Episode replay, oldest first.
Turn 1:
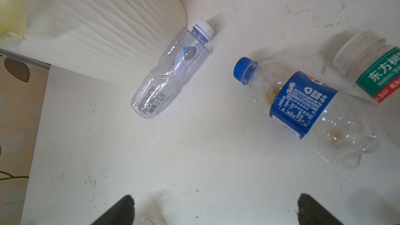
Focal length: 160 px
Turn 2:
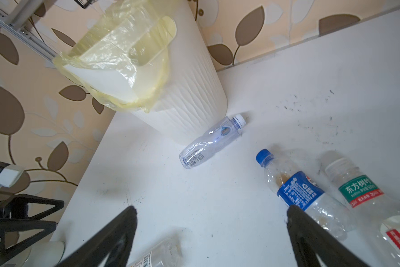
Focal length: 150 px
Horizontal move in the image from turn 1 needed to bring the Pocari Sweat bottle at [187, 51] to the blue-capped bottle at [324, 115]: right.
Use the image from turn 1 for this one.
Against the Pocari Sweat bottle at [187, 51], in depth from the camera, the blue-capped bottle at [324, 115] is closer.
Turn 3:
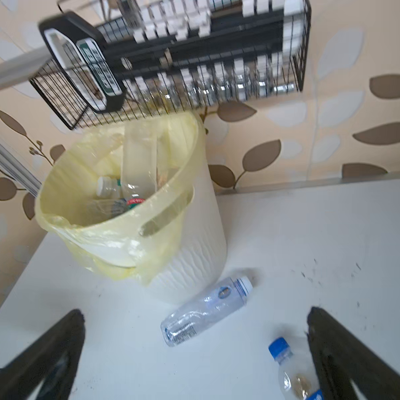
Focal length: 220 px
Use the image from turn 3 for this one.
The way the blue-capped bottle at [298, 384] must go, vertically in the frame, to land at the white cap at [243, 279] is up.
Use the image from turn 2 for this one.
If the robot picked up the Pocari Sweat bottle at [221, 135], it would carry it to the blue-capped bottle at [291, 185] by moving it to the right in the frame.
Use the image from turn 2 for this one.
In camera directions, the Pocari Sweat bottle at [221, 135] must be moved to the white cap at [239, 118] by 4.3 cm right, 3.7 cm up and 0.2 cm forward.
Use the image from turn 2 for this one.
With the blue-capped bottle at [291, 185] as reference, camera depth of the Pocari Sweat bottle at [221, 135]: farther.
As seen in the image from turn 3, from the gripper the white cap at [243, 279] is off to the right.
